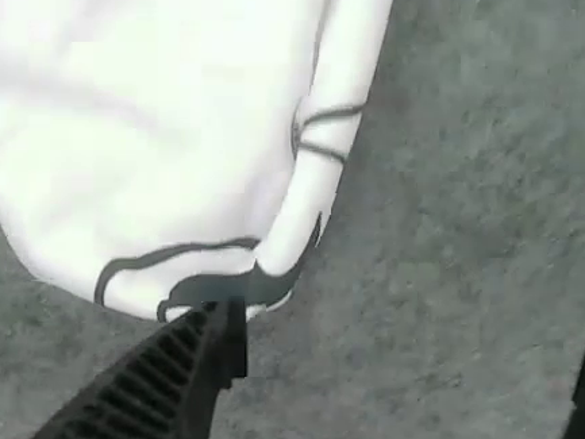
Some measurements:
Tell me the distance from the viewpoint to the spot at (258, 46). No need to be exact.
176mm
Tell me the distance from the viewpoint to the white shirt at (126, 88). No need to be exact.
180mm
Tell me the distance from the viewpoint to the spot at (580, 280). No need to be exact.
246mm
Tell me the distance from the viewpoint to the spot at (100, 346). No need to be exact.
233mm
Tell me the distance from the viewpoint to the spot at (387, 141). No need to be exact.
219mm
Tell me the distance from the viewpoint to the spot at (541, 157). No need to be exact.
226mm
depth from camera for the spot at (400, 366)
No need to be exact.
254mm
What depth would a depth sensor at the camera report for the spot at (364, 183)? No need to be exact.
223mm
